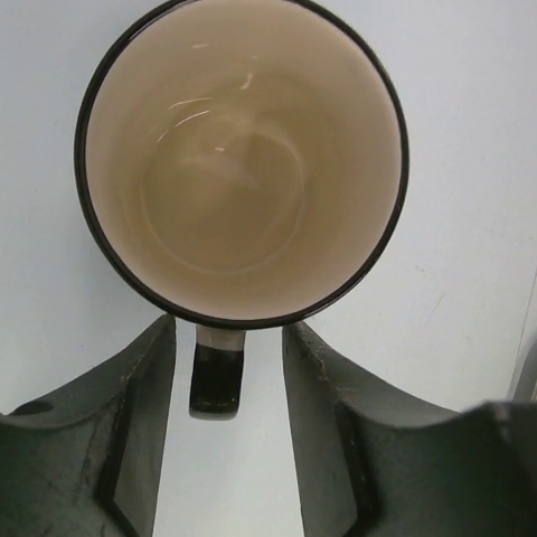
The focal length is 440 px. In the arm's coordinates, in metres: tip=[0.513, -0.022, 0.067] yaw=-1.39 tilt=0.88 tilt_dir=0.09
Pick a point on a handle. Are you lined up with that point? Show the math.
Handle: at (215, 388)
Going straight down, the gripper lands at: (227, 323)
Offset right in the image ≈ -0.006 m
Offset up in the image ≈ -0.015 m
Image right, in the arm's axes = (cos(yaw), sin(yaw)) = (cos(-1.39), sin(-1.39)) = (0.180, -0.984)
Image up, in the arm's axes = (-sin(yaw), cos(yaw)) = (0.984, 0.180)
Move = offset right * image right + offset up * image up = -0.006 * (0.180, -0.984) + (-0.015) * (0.984, 0.180) = (-0.016, 0.003) m
New position = tip + move = (0.513, -0.022) + (-0.016, 0.003) = (0.497, -0.019) m
Distance to move = sqrt((-0.016)^2 + 0.003^2) = 0.016 m
Lined up (within 0.02 m)? 0.016 < 0.02, so yes
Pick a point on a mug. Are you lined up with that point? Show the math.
Mug: at (243, 139)
Going straight down, the gripper lands at: (227, 323)
Offset right in the image ≈ 0.007 m
Offset up in the image ≈ 0.064 m
Image right, in the arm's axes = (cos(yaw), sin(yaw)) = (cos(-1.39), sin(-1.39)) = (0.180, -0.984)
Image up, in the arm's axes = (-sin(yaw), cos(yaw)) = (0.984, 0.180)
Move = offset right * image right + offset up * image up = 0.007 * (0.180, -0.984) + 0.064 * (0.984, 0.180) = (0.064, 0.005) m
New position = tip + move = (0.513, -0.022) + (0.064, 0.005) = (0.577, -0.017) m
Distance to move = sqrt(0.064^2 + 0.005^2) = 0.064 m
Lined up (within 0.02 m)? 0.064 >= 0.02, so no
